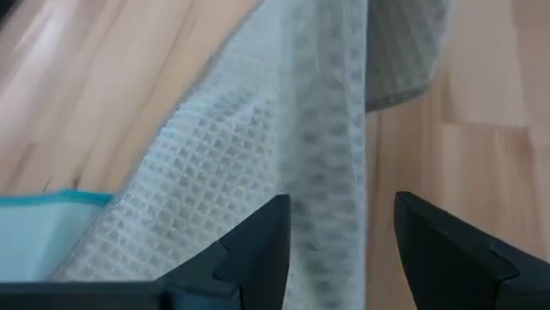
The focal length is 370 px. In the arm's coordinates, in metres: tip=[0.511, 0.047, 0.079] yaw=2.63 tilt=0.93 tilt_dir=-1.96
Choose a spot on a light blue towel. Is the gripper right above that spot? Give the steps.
Light blue towel: at (9, 236)
Going straight down, the gripper lands at: (341, 216)
Gap right in the picture: about -0.201 m
Gap up in the picture: about 0.027 m, after correcting for the viewing angle (in raw pixels, the point is below the landing spot)
Picture right, in the arm's axes = (cos(yaw), sin(yaw)) = (cos(2.63), sin(2.63)) = (-0.872, 0.490)
Picture up, in the arm's axes = (-sin(yaw), cos(yaw)) = (-0.490, -0.872)
Move = gap right * picture right + gap up * picture up = -0.201 * (-0.872, 0.490) + 0.027 * (-0.490, -0.872) = (0.162, -0.122) m
Goal = tip + move = (0.511, 0.047) + (0.162, -0.122) = (0.673, -0.075) m
Length of the move = sqrt(0.162^2 + (-0.122)^2) = 0.203 m
Lined up (within 0.02 m)? 0.203 >= 0.02, so no
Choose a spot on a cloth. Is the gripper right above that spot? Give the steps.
Cloth: at (329, 55)
Going straight down, the gripper lands at: (341, 216)
Gap right in the picture: about 0.001 m
Gap up in the picture: about 0.034 m
Picture right, in the arm's axes = (cos(yaw), sin(yaw)) = (cos(2.63), sin(2.63)) = (-0.872, 0.490)
Picture up, in the arm's axes = (-sin(yaw), cos(yaw)) = (-0.490, -0.872)
Move = gap right * picture right + gap up * picture up = 0.001 * (-0.872, 0.490) + 0.034 * (-0.490, -0.872) = (-0.018, -0.029) m
Goal = tip + move = (0.511, 0.047) + (-0.018, -0.029) = (0.493, 0.018) m
Length of the move = sqrt((-0.018)^2 + (-0.029)^2) = 0.034 m
Lined up (within 0.02 m)? 0.034 >= 0.02, so no
